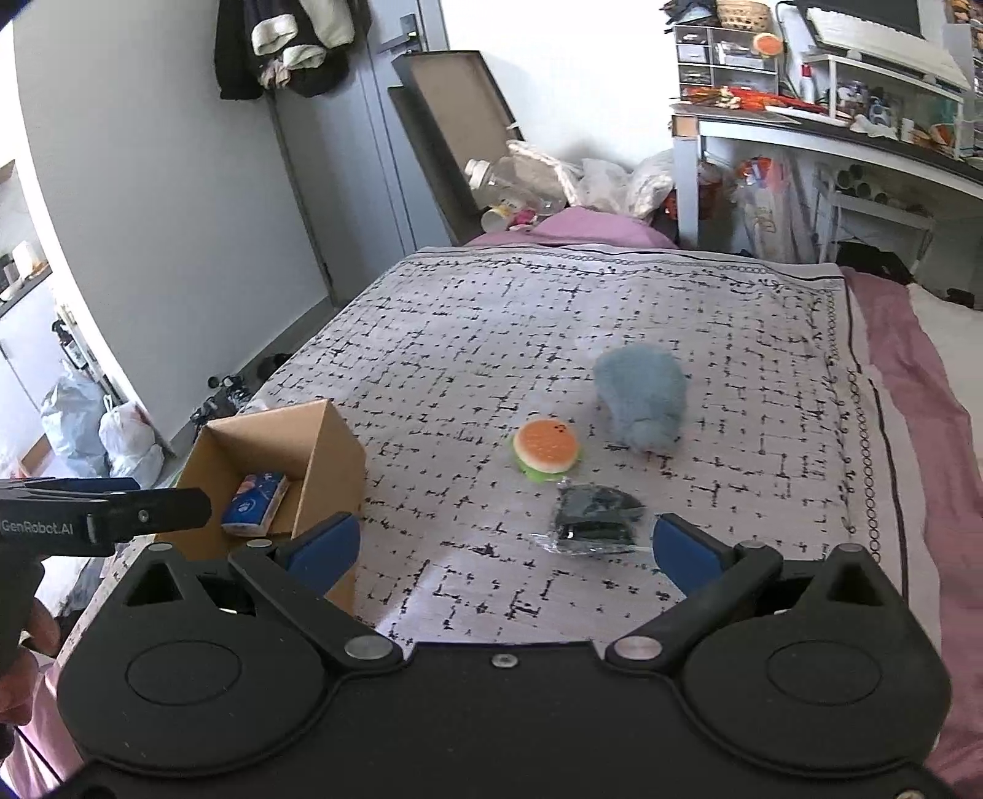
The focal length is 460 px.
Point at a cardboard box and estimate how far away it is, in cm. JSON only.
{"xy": [271, 445], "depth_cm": 40.0}
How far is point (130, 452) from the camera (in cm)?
108.1
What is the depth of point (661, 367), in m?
0.351
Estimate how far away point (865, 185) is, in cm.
67.7
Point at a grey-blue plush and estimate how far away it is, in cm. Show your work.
Pixel: (639, 381)
Edges: (639, 343), (639, 452)
Apparent size = 452 - 343 = 109 px
Actual size: about 9.0 cm
Depth = focal length * actual size / apparent size = 460 * 9.0 / 109 = 38.0 cm
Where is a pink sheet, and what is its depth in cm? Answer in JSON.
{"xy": [575, 225], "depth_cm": 80.2}
